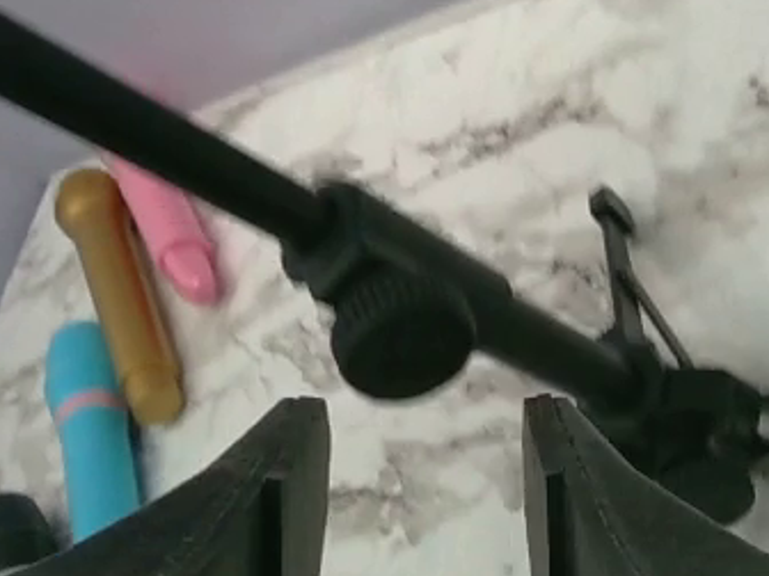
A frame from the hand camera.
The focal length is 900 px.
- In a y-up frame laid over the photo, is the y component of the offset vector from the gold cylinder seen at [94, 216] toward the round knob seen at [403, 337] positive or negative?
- Negative
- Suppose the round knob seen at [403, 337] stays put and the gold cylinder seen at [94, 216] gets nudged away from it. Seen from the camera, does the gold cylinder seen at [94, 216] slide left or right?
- Left
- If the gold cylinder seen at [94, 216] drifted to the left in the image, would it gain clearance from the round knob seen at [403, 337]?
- Yes
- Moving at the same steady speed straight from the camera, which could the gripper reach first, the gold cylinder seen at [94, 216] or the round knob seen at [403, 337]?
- The round knob
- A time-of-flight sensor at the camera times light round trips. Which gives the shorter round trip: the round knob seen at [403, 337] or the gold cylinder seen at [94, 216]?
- The round knob
